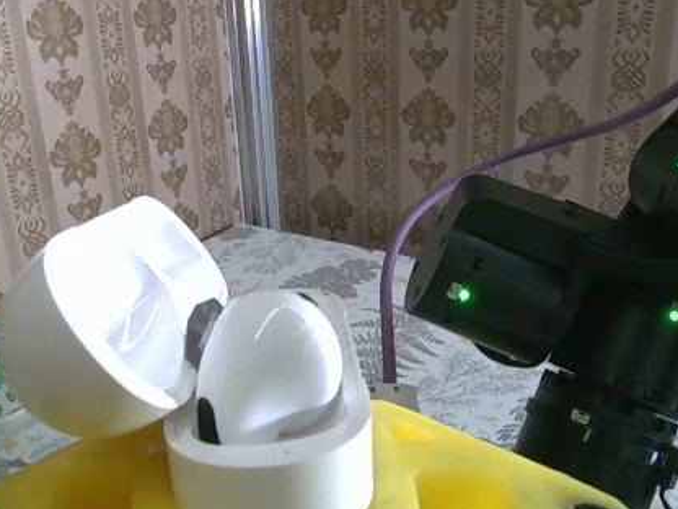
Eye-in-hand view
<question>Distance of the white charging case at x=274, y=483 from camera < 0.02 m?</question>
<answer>No.</answer>
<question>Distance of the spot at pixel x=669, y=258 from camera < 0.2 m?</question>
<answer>No.</answer>
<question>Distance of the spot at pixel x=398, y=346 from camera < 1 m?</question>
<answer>Yes.</answer>
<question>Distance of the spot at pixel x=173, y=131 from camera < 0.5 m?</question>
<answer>No.</answer>
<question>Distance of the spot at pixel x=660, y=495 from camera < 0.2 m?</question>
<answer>No.</answer>
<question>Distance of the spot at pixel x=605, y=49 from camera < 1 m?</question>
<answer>Yes.</answer>
